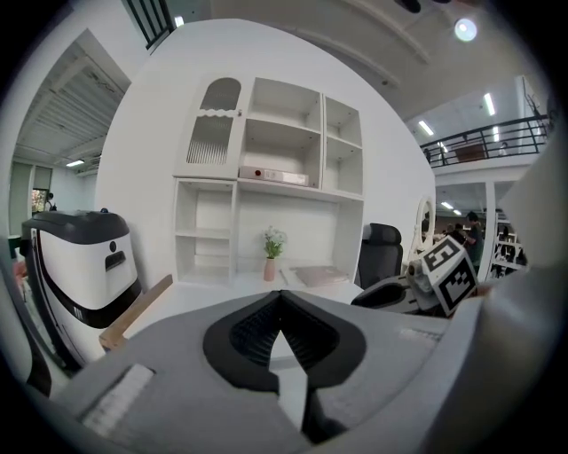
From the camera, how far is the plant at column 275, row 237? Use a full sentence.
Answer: Relative to the camera, the plant at column 275, row 237 sits at a depth of 70.3 cm.
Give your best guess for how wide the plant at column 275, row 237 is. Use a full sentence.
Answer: The plant at column 275, row 237 has a width of 12.0 cm.
